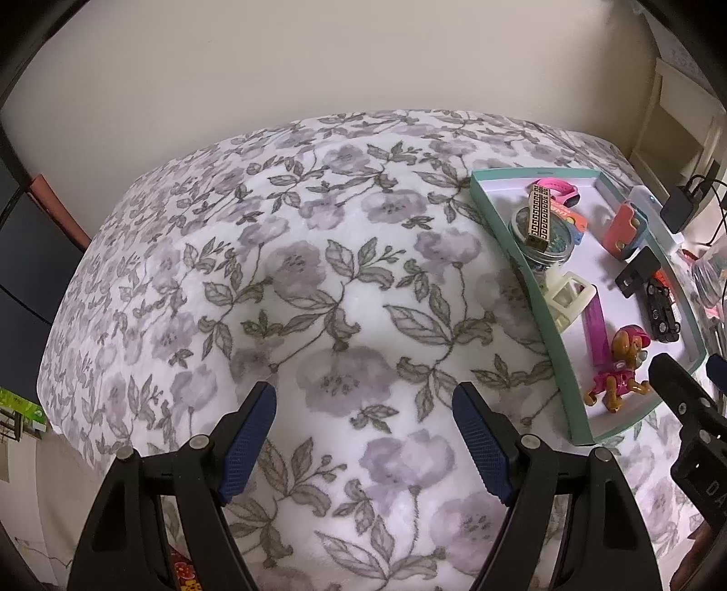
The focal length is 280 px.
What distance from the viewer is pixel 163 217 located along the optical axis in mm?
395

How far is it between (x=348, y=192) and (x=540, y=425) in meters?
0.317

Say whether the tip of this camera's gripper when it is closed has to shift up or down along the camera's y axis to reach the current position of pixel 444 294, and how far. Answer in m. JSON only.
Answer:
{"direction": "up", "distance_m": 0.050}

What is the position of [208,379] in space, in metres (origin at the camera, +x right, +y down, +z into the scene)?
(-0.148, 0.065, 0.233)

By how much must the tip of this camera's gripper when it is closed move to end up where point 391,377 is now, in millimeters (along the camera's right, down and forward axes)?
(23, 16, 81)

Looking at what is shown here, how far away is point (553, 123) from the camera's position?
36.5 cm

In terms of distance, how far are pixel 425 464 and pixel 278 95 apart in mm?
636

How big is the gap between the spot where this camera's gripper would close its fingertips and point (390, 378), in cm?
8.5

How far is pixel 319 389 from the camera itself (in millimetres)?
216

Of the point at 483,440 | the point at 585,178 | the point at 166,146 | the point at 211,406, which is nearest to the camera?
the point at 483,440

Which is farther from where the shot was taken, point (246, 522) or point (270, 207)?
point (270, 207)

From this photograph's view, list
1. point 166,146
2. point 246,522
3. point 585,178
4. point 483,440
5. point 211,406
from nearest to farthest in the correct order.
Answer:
point 483,440 → point 246,522 → point 211,406 → point 585,178 → point 166,146

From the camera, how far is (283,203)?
13.01 inches

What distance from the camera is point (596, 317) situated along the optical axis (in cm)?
18.7

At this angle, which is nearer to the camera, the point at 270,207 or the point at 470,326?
the point at 470,326

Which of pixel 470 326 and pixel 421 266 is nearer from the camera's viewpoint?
pixel 470 326

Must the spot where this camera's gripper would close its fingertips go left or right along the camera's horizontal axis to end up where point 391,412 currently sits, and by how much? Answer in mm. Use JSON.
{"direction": "right", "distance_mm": 22}

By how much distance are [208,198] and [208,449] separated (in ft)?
1.441

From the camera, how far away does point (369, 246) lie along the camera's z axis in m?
0.274

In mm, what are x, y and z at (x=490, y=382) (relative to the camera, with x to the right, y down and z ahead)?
(100, 55, 196)

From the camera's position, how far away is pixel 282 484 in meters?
0.182

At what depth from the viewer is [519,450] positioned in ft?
0.221

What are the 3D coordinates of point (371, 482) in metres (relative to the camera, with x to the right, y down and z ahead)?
(0.007, 0.124, 0.176)

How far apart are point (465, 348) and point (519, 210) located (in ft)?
0.472

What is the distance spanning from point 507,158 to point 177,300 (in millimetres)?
478

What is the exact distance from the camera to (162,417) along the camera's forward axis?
0.220m

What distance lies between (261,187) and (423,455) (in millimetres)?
387
